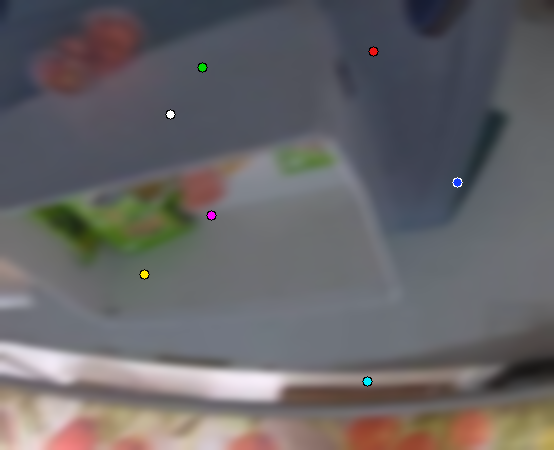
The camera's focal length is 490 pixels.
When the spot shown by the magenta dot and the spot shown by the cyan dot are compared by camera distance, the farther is the spot shown by the cyan dot.
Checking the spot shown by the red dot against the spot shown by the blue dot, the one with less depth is the spot shown by the red dot.
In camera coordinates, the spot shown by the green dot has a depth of 279 mm.
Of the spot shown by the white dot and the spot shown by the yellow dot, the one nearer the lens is the spot shown by the white dot.
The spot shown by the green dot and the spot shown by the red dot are 120 mm apart.
